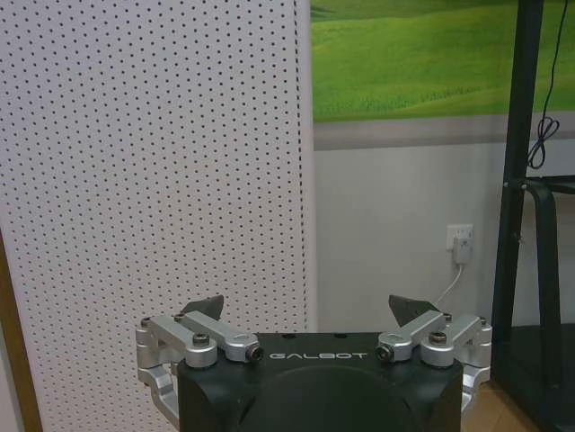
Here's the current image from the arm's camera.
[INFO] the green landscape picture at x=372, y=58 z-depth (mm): 1058
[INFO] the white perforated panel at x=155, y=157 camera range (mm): 587
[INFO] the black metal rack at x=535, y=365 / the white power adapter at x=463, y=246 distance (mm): 381
